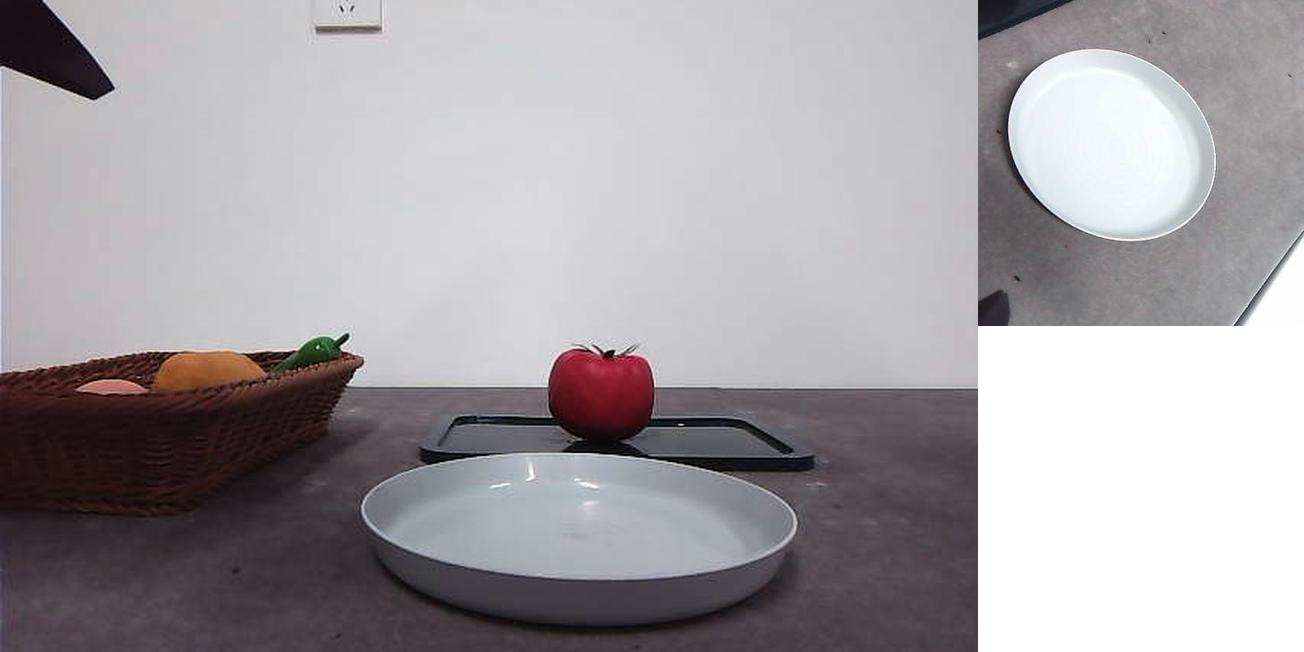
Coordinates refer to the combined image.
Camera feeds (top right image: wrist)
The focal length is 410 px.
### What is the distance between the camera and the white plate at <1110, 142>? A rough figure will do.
Roughly 37 cm from the viewpoint.

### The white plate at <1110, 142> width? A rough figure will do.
Looks like 19 cm.

